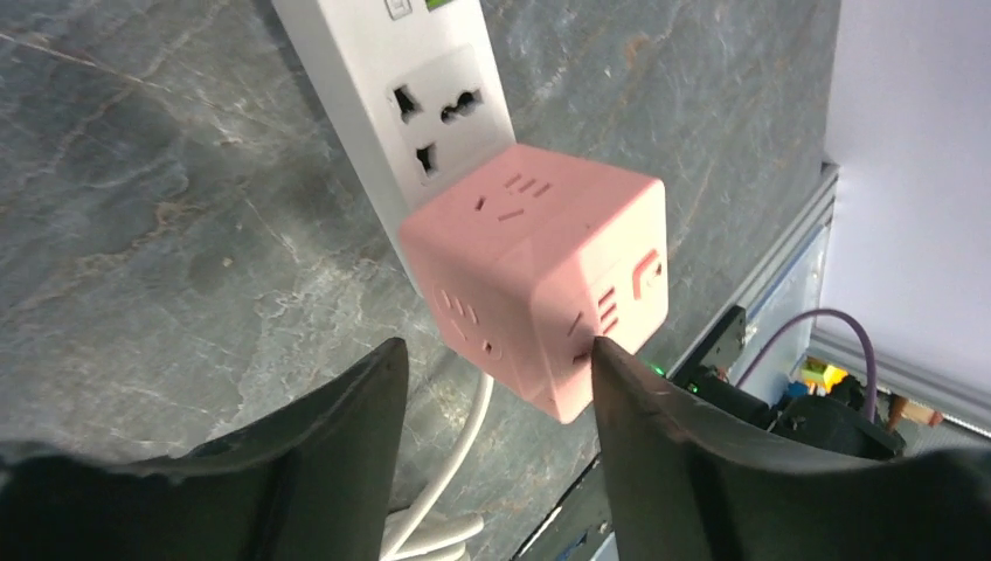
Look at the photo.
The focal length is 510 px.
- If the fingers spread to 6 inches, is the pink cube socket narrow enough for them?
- Yep.
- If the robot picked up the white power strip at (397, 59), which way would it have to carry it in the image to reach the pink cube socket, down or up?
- Down.
